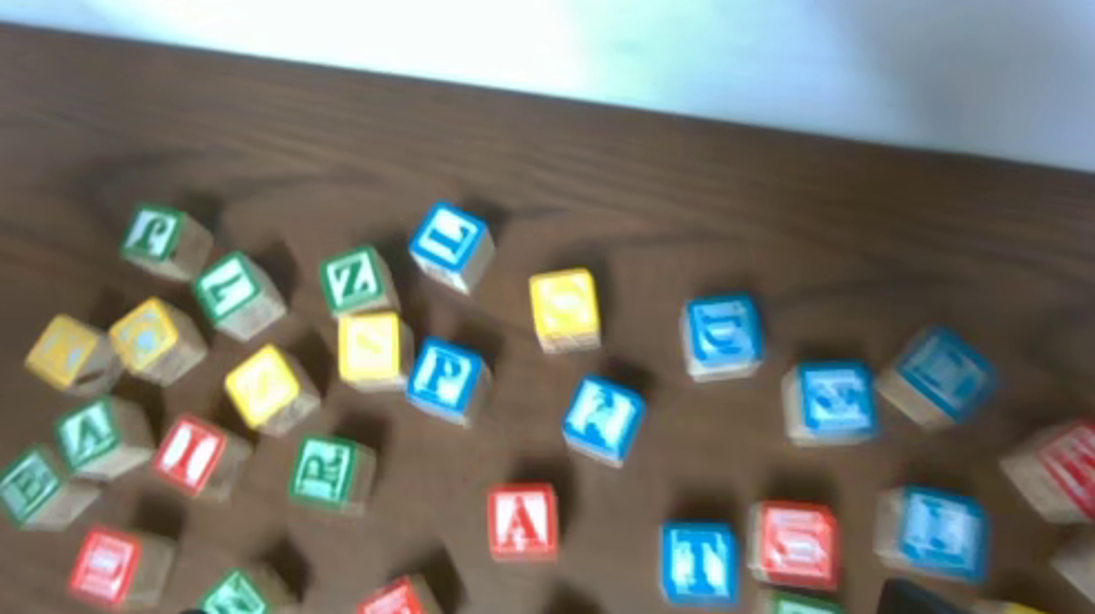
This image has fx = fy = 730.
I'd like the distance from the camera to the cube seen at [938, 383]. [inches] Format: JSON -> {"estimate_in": 12.4}
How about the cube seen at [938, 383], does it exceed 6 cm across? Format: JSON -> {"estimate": false}
